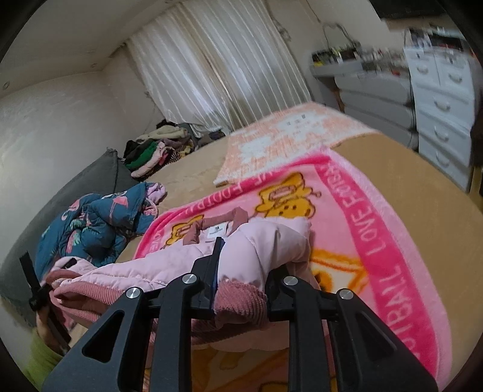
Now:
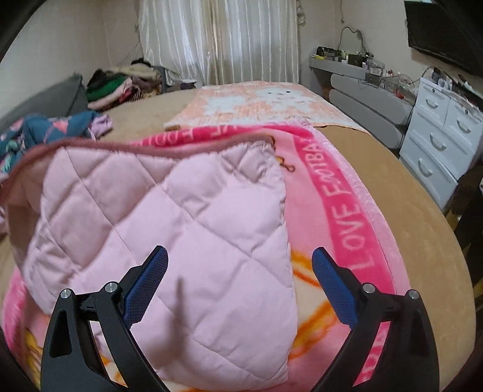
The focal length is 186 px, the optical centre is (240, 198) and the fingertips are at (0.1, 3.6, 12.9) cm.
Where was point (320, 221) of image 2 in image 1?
[343, 228]
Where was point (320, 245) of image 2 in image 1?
[344, 243]
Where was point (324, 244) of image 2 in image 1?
[347, 242]
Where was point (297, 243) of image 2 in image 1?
[327, 248]
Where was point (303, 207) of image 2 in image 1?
[330, 222]
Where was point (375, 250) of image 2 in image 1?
[386, 236]
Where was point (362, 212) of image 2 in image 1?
[374, 211]
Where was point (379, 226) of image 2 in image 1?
[388, 217]
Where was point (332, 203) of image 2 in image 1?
[351, 211]
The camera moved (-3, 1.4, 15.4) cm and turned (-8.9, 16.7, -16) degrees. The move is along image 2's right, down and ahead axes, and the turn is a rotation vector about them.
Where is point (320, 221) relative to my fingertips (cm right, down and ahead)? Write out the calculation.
In image 1: (343, 228)
Lens distortion: too large to triangulate
Depth: about 28.1 cm
Right of the camera: about 13.0 cm
Down from the camera: about 3.8 cm
From the fingertips = (right, down, depth) - fingertips = (13.0, 3.8, 28.1) - (0.1, 3.6, 12.9) = (12.9, 0.2, 15.2) cm
Between the fingers? no
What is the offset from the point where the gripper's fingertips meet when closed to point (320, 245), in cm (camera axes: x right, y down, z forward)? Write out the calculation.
In image 1: (344, 243)
Lens distortion: too large to triangulate
Depth: about 24.9 cm
Right of the camera: about 11.8 cm
Down from the camera: about 6.9 cm
From the fingertips = (right, down, depth) - fingertips = (11.8, 6.9, 24.9) - (0.1, 3.6, 12.9) = (11.7, 3.3, 12.0) cm
Between the fingers? no
